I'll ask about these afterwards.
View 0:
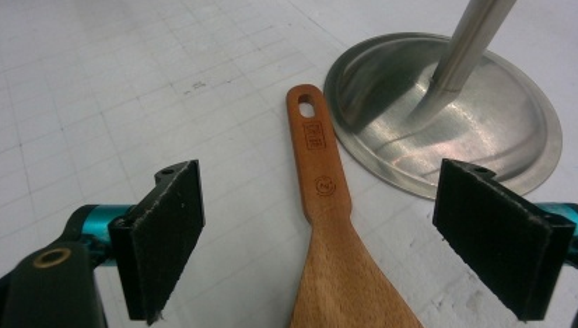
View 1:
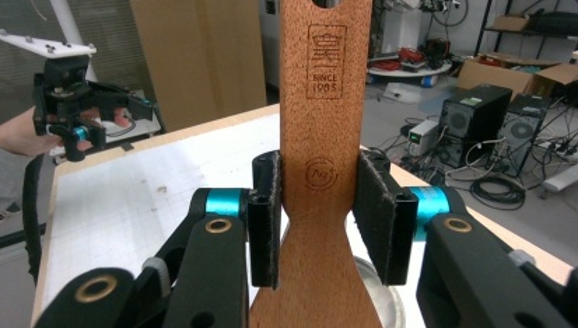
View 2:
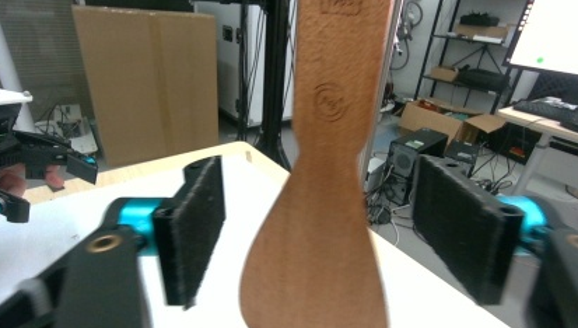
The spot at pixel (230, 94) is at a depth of 2484 mm.
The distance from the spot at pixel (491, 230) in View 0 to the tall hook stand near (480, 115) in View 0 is 142 mm.
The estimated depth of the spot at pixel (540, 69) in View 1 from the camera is 2137 mm.
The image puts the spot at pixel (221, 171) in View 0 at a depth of 172 mm.
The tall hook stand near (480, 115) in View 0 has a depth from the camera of 188 mm.
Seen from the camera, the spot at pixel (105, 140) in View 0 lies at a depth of 184 mm.
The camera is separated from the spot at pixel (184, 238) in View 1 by 73 mm.
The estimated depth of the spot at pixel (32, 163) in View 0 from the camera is 176 mm.
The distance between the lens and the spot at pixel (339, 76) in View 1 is 84 mm.
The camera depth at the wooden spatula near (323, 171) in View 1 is 89 mm.
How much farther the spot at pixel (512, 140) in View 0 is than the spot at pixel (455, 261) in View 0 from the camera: 33 mm.
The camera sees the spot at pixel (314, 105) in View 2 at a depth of 101 mm.
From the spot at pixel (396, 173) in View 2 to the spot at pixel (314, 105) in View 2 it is 1697 mm.
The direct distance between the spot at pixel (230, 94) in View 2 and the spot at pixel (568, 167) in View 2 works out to 2173 mm.
